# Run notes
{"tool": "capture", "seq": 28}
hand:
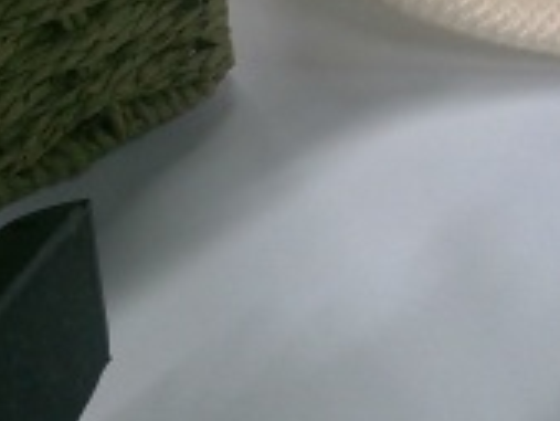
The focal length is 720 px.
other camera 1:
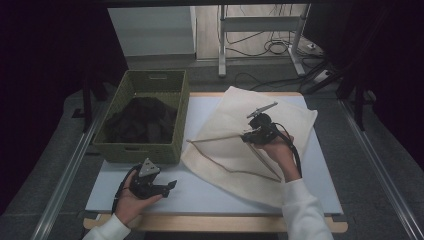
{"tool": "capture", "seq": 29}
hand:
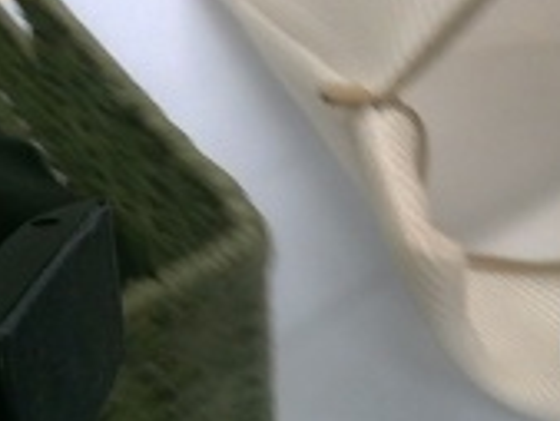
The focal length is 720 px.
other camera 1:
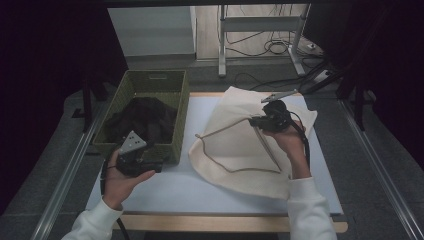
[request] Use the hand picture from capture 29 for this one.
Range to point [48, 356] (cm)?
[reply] Point [48, 356] sits about 8.2 centimetres away.
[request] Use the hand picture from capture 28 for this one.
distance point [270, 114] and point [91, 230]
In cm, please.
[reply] I get 6.9 centimetres.
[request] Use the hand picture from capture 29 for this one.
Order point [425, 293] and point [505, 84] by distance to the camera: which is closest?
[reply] Should be point [425, 293].
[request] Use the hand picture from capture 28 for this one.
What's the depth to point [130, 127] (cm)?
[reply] The camera is 15.1 centimetres from point [130, 127].
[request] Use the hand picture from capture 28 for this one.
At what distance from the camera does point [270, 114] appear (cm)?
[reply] The depth is 16.2 centimetres.
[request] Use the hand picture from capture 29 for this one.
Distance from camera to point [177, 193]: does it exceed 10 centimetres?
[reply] yes
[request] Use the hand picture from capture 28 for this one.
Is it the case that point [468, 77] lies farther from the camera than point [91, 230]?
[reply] yes
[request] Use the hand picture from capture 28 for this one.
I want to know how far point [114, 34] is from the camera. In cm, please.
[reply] About 13.3 centimetres from the camera.
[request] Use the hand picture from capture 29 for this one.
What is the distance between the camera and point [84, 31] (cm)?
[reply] Depth: 21.4 centimetres.
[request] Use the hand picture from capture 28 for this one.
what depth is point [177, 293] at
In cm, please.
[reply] About 13.9 centimetres.
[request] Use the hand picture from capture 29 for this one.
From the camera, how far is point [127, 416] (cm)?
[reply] About 17.1 centimetres.
